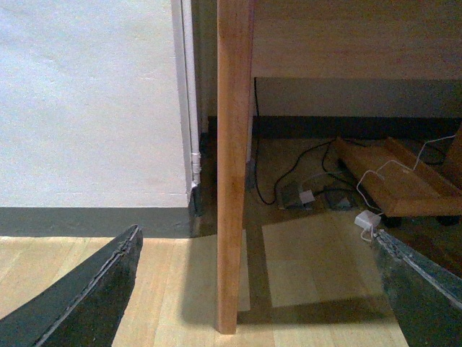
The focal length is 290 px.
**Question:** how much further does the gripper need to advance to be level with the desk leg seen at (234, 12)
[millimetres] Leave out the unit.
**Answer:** 237

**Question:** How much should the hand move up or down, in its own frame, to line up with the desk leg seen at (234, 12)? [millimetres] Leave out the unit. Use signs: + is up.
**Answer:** 69

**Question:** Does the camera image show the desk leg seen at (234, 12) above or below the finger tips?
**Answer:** above

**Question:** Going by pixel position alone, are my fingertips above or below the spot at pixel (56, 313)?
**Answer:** above

